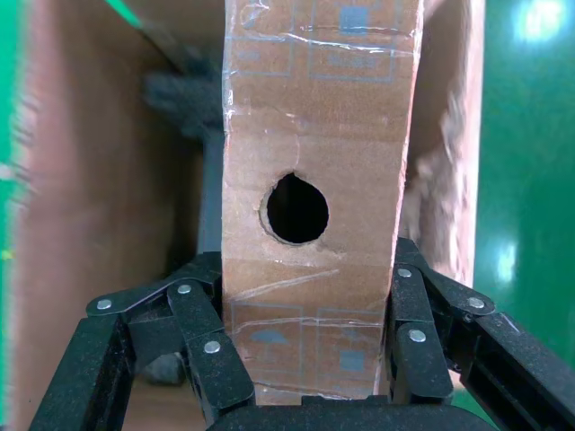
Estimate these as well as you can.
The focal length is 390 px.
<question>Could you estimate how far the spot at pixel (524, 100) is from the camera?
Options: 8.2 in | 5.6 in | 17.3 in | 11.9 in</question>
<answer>17.3 in</answer>
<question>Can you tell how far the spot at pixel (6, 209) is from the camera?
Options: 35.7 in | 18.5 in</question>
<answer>18.5 in</answer>
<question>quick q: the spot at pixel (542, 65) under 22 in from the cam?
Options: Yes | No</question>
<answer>Yes</answer>
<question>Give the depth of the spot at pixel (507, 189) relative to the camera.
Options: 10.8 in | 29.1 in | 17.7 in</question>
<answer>17.7 in</answer>
